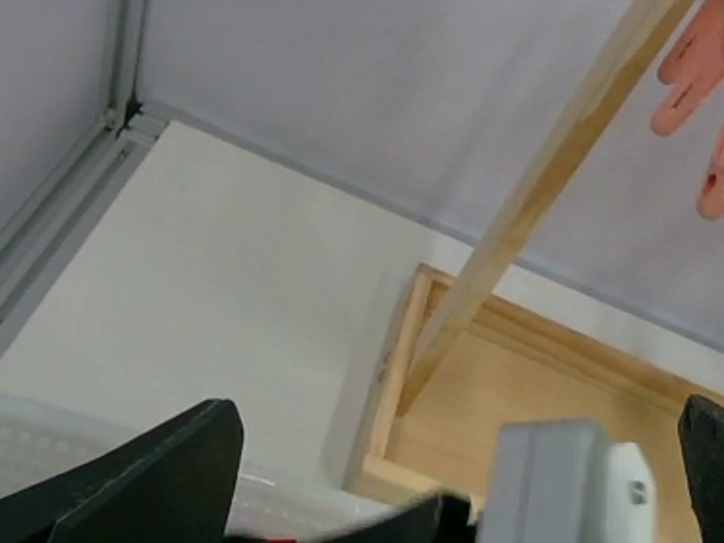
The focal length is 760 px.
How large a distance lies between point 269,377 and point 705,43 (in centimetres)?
41.9

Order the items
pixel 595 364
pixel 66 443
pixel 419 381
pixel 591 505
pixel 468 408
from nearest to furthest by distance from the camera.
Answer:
pixel 591 505
pixel 66 443
pixel 419 381
pixel 468 408
pixel 595 364

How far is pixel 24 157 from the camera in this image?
0.696m

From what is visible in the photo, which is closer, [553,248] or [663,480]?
[663,480]

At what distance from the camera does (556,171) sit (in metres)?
0.457

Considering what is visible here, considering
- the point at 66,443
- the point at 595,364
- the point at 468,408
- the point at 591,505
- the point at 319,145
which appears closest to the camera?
the point at 591,505

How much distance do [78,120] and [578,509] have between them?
29.03 inches

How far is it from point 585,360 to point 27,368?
49.4 cm

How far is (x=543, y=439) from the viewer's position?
0.162 meters

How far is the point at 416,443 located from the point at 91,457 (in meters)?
0.276

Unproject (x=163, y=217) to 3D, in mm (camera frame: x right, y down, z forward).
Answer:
(-181, -49, 724)

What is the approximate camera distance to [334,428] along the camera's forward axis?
62.9cm

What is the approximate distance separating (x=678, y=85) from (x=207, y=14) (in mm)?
504

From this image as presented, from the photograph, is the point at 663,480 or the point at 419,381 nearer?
the point at 419,381

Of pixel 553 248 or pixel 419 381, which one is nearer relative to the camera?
pixel 419 381

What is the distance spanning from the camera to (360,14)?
732mm

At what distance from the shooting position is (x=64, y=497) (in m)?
0.100

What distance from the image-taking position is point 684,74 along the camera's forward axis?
1.333 feet

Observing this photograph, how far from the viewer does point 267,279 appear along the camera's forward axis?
71.4 cm

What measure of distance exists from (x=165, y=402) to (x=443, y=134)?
39.5cm

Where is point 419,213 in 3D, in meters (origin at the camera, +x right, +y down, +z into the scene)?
(0.067, -0.065, 0.863)

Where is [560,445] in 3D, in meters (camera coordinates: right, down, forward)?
(0.043, 0.038, 0.159)

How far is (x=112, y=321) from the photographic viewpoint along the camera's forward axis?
63.2 centimetres
